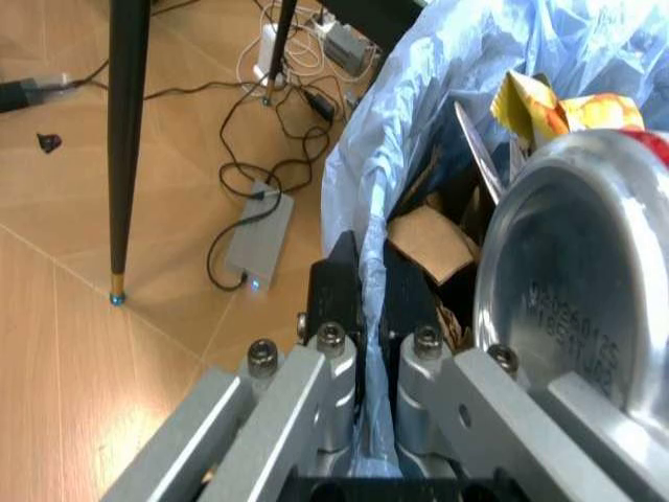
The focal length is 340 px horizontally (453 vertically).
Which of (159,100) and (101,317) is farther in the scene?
(159,100)

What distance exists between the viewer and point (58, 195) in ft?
2.886

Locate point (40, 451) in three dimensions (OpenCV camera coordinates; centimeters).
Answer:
(-56.5, 28.9, 65.3)

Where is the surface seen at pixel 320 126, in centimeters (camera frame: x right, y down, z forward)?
(-4.7, -37.6, 135.0)

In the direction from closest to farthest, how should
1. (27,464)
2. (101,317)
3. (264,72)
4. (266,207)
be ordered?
1. (27,464)
2. (101,317)
3. (266,207)
4. (264,72)

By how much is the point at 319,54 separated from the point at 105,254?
1.105 m

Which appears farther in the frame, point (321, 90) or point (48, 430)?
point (321, 90)

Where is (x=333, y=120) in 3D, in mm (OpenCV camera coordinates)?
(7, -406, 1397)

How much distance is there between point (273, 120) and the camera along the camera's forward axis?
127.1cm

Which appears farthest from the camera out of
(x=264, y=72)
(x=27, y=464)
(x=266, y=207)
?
(x=264, y=72)

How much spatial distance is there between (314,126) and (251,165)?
0.320 meters

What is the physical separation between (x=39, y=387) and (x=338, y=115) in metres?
1.144

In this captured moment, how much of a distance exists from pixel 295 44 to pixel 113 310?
3.715 ft

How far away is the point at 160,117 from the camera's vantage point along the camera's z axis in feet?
3.607

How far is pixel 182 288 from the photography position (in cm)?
88.8

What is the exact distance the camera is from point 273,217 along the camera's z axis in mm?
1039

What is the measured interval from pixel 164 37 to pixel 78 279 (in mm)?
800

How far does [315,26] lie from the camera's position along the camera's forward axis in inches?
63.57

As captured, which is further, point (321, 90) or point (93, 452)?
point (321, 90)

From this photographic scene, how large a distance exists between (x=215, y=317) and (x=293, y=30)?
112.9cm

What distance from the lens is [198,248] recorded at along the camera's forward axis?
95.1 centimetres

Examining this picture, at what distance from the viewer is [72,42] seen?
3.636 feet

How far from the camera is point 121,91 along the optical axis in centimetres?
48.5
